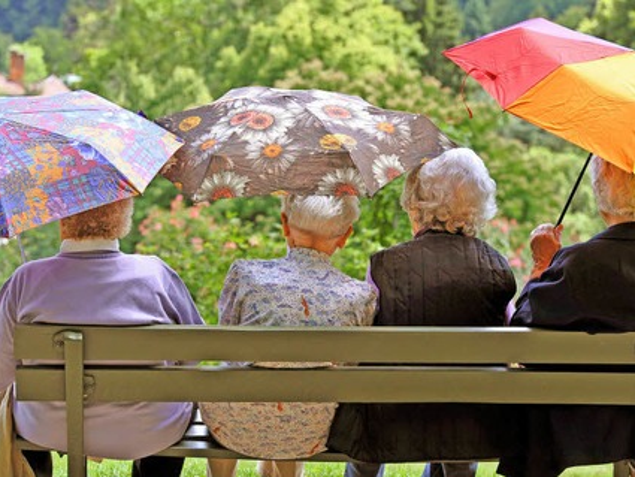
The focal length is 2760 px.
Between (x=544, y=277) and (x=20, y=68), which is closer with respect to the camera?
(x=544, y=277)

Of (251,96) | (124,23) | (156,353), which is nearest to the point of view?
(156,353)

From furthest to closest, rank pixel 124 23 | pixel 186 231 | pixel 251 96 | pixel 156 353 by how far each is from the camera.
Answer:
pixel 124 23
pixel 186 231
pixel 251 96
pixel 156 353

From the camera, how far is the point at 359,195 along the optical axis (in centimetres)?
665

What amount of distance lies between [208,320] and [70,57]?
33.8 meters

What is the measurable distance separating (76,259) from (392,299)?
2.52 ft

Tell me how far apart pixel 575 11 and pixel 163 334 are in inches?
1558

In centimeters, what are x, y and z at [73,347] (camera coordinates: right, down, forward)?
(-52, 23, 587)

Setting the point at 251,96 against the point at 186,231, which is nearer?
the point at 251,96

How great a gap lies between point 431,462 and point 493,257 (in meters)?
0.62

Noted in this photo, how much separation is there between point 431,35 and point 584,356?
37.2 meters

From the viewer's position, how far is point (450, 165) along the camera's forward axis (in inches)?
260

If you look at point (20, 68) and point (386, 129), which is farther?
point (20, 68)

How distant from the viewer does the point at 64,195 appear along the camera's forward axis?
5829mm

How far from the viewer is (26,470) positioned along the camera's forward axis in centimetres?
654

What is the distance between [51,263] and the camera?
6.27 m

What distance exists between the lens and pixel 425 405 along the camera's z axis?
6.43 meters

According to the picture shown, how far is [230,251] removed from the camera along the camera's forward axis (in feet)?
49.7

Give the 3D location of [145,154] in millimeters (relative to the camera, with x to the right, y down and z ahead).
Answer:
(-382, -186, 6135)

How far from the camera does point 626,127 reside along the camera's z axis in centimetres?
604

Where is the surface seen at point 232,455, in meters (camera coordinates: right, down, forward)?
(-0.20, 0.50, 6.40)

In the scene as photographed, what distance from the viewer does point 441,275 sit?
21.4 ft

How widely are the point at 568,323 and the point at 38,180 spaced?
1222mm
